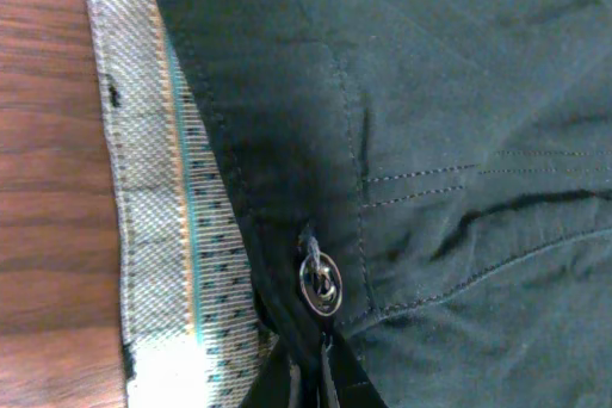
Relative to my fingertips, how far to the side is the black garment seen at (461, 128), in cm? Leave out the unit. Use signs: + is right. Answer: +5.9
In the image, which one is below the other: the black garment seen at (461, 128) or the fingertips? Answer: the fingertips
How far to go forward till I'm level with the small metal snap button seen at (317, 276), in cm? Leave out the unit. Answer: 3.1
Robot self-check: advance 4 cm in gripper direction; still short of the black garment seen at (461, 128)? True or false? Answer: true
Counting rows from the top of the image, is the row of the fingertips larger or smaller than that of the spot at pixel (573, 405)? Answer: smaller
